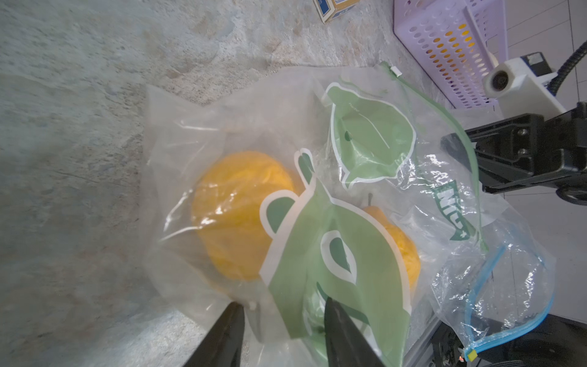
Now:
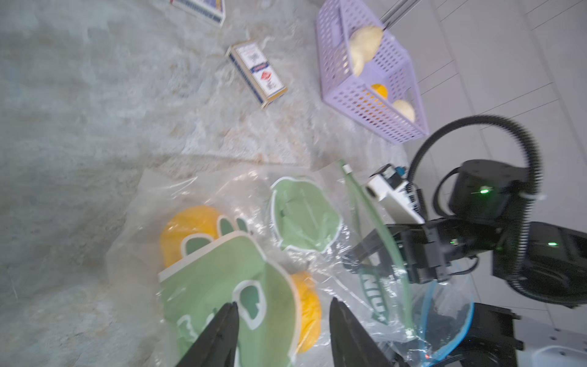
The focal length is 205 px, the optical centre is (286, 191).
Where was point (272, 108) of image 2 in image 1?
[335, 26]
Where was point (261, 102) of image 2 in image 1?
[325, 11]
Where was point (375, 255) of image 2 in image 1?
moved
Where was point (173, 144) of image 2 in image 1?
[199, 45]
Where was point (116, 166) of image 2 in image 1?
[106, 62]
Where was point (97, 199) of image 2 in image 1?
[73, 113]
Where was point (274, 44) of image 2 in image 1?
out of view
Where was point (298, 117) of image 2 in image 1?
[364, 49]
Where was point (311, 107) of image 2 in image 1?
[379, 38]
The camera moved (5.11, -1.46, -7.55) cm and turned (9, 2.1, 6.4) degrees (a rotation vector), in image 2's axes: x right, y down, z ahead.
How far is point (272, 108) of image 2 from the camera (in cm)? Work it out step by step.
Same point in image 1: (335, 26)
Lens distortion: small, but non-square pixels can throw off triangulation
Estimated depth ≈ 33.0 cm
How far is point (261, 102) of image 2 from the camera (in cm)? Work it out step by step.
Same point in image 1: (325, 11)
Lens distortion: small, but non-square pixels can throw off triangulation
Estimated depth ≈ 31.3 cm
